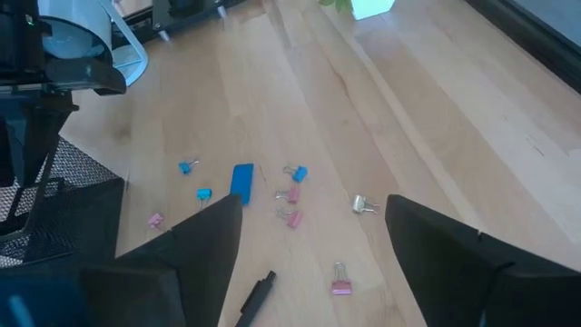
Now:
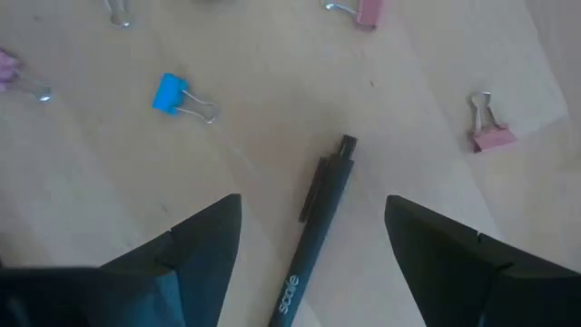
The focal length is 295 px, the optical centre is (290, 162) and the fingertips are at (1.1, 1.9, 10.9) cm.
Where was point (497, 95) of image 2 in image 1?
[347, 266]
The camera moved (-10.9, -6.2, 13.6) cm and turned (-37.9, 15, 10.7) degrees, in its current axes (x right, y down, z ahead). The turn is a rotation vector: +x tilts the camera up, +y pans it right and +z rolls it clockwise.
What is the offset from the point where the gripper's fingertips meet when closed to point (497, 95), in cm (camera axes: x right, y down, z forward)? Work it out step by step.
Same point in image 1: (347, 266)
Lens distortion: small
Without the rotation = (347, 266) rotated by (37.9, -15, -10.7) degrees = (266, 58)
Disparity in x = 266 − 497 = -231 px
Pixels from centre = 266 − 290 = -24 px
Depth = (focal length × move right − pixels from centre × move ahead) / disparity = (295 × (-10.9) − (-24) × 13.6) / (-231) = (-3215.5 − (-326.4)) / (-231) = -2889.1 / (-231) = 12.5 cm
Right of the camera = (x − centre x) × depth / focal length = (497 − 290) × 12.5 / 295 = 8.8 cm
Down from the camera = (y − centre y) × depth / focal length = (95 − 162) × 12.5 / 295 = -2.8 cm
Offset = (right, down, depth) − fingertips = (8.8, -2.8, 12.5) − (1.1, 1.9, 10.9) = (7.7, -4.7, 1.6) cm
Is that point where the fingertips would close? no
